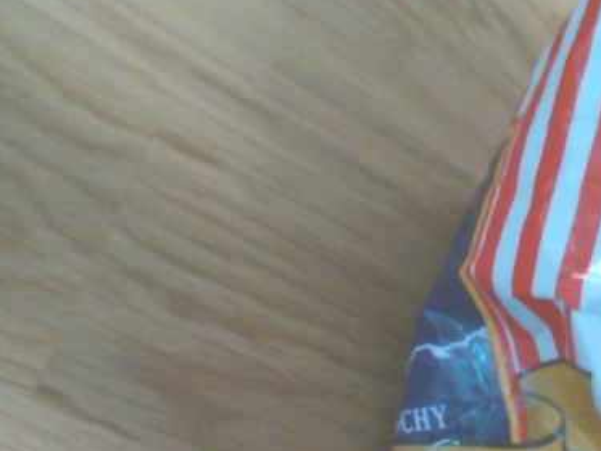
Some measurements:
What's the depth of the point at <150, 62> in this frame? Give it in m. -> 0.173
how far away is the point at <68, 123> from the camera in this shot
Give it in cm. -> 16.3
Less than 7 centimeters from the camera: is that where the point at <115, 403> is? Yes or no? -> no
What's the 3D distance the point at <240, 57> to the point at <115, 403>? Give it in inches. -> 2.7
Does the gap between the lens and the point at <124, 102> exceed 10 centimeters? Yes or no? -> yes
